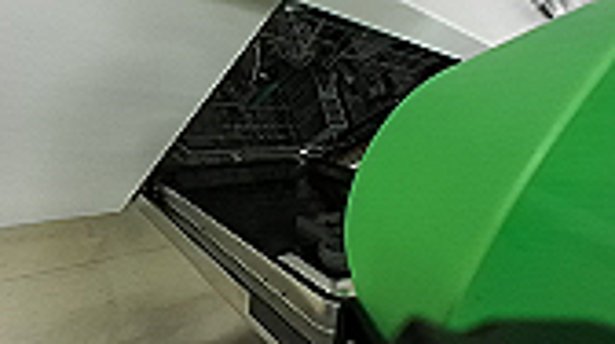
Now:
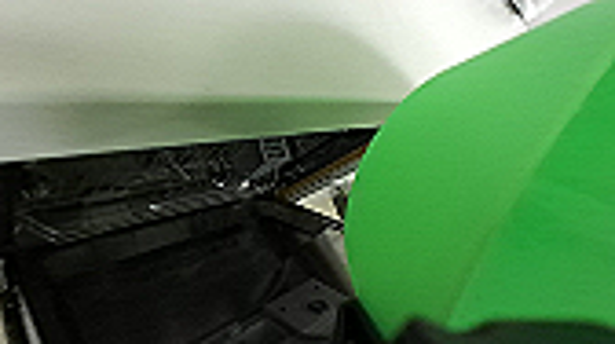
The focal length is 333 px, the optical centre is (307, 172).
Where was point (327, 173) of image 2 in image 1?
hidden
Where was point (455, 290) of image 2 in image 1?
on the gripper
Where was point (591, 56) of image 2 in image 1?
on the gripper
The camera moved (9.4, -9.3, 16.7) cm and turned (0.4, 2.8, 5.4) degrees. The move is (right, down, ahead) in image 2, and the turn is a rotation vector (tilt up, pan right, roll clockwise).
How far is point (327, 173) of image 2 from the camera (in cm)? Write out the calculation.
Match in image 1: hidden, so can't triangulate
Estimated depth ≈ 77.1 cm
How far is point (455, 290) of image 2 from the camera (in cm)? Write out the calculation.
Match in image 1: it moves with the camera, so can't triangulate
Estimated depth ≈ 7.0 cm
